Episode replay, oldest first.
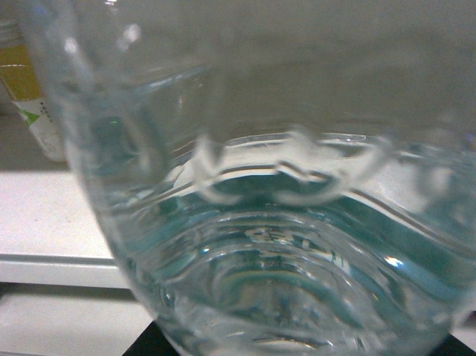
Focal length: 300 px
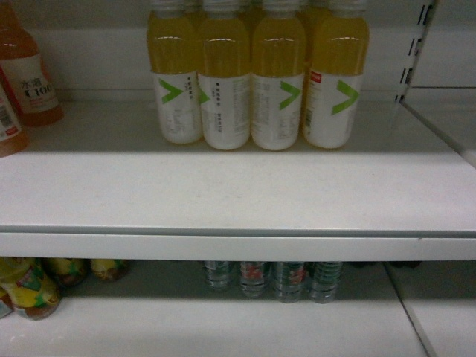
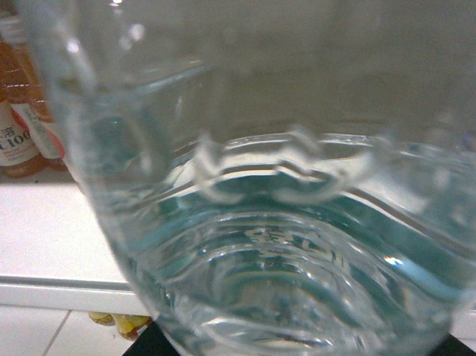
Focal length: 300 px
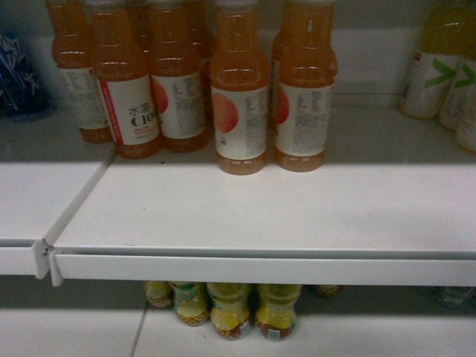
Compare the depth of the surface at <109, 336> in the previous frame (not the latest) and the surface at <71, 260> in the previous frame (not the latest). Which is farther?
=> The surface at <109, 336> in the previous frame (not the latest).
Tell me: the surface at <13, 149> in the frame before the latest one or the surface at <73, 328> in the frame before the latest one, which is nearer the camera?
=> The surface at <13, 149> in the frame before the latest one.
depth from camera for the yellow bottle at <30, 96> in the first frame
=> Approx. 367 millimetres.
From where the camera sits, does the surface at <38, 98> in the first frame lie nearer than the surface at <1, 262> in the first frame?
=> No.
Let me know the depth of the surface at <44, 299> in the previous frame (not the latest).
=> Approx. 298 millimetres.
